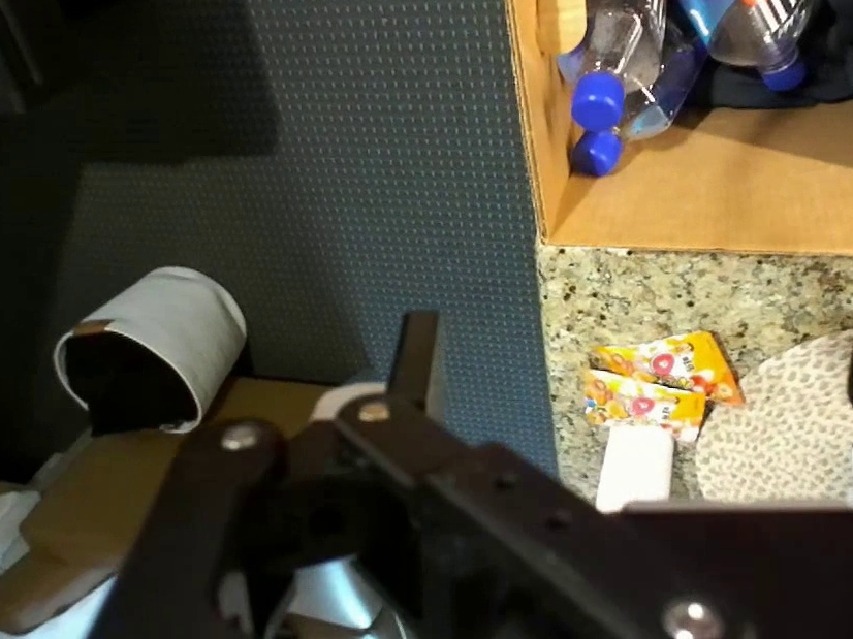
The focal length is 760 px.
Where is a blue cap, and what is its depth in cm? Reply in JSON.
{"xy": [600, 93], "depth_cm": 43.9}
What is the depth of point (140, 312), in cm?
193.4
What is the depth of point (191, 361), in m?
1.918
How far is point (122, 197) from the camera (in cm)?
200.3
